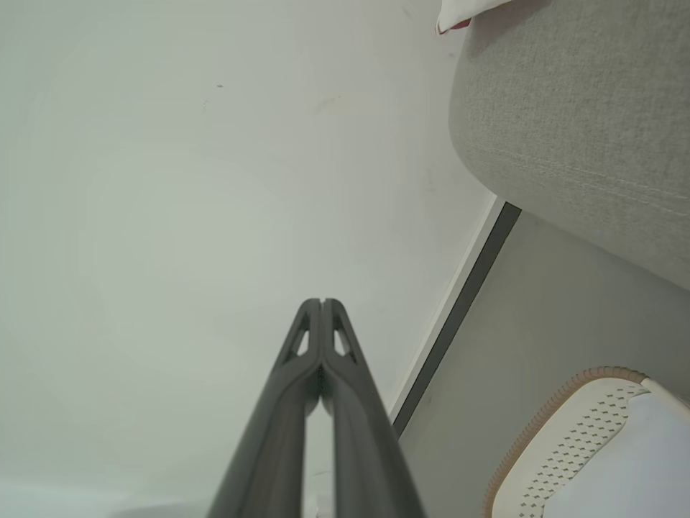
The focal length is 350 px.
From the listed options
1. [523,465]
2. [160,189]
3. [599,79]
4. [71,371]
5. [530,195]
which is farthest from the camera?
[71,371]

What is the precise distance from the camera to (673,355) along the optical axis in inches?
16.50

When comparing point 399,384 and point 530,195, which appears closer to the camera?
point 530,195

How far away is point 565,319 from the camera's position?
0.576 meters

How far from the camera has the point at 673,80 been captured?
0.161 m

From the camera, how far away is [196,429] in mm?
808

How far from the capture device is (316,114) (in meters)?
0.590

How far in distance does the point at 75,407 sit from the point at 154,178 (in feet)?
1.885

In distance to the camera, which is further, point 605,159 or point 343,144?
point 343,144

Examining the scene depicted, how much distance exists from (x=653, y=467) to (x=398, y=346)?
49.3 centimetres

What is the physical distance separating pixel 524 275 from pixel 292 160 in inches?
18.97

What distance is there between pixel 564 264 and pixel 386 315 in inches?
13.47

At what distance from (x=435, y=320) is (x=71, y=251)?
0.738m

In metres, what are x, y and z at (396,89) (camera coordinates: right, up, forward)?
(0.082, 0.275, 0.597)

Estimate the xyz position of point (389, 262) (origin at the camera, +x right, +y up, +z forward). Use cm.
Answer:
(8.8, -0.8, 71.9)

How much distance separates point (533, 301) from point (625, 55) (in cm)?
53.3

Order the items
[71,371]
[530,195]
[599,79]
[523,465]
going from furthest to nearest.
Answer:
[71,371] → [523,465] → [530,195] → [599,79]

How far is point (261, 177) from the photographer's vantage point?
613mm

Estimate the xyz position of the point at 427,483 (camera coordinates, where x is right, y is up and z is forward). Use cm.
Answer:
(19.2, -52.1, 78.5)

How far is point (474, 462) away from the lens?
675 mm

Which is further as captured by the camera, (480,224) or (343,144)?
(480,224)

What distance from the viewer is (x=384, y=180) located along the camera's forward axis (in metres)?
0.652

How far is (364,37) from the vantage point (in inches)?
22.05
